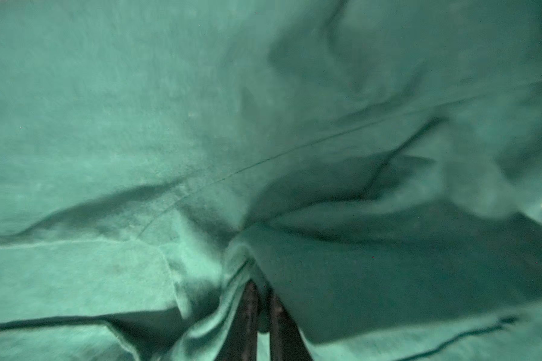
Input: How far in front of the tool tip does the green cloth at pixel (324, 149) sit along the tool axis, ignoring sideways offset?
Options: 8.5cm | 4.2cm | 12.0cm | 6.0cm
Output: 4.2cm
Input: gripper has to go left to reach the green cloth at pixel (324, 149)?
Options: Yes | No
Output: No
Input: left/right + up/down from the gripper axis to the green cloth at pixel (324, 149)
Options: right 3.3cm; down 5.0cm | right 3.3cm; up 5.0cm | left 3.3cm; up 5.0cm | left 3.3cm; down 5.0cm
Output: right 3.3cm; up 5.0cm
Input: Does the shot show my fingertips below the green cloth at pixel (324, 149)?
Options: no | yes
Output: yes
